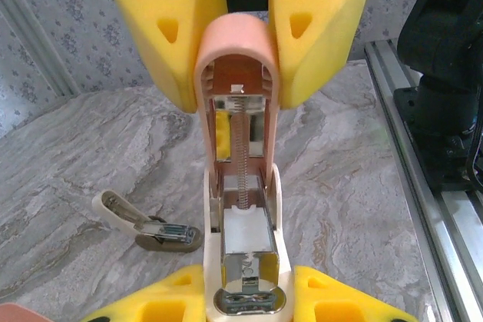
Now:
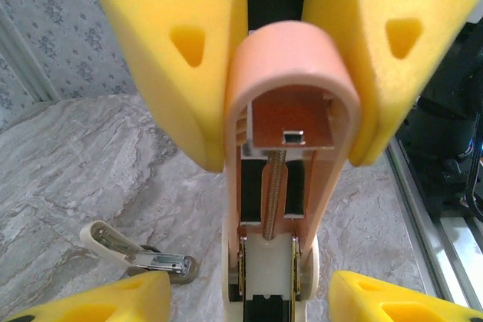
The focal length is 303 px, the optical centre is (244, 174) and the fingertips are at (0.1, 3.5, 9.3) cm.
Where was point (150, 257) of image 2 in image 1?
[157, 227]
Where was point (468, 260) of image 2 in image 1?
[467, 230]
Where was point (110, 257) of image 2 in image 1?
[121, 226]
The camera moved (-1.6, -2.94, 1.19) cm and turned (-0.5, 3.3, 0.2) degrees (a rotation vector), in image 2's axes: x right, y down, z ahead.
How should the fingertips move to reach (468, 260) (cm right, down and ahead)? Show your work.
In image 1: (467, 230)
Lens distortion: small
With the camera's turn undone = (467, 230) rotated by (0.5, -3.3, -0.2) degrees = (441, 224)
Shift in y = 224 - 260 = -36 px
Pixels from centre = 224 - 174 = 50 px
Depth = (focal length × move down - pixels from centre × move ahead) / shift = (303 × (-2.94) - 50 × 1.19) / (-36) = (-890.82 - 59.5) / (-36) = -950.32 / (-36) = 26.4 cm
Right of the camera ≈ 19.8 cm
Down from the camera ≈ 7.5 cm
Offset = (right, down, depth) - fingertips = (19.8, 7.5, 26.4) - (0.1, 3.5, 9.3) = (19.7, 4.0, 17.1) cm
Between the fingers? no
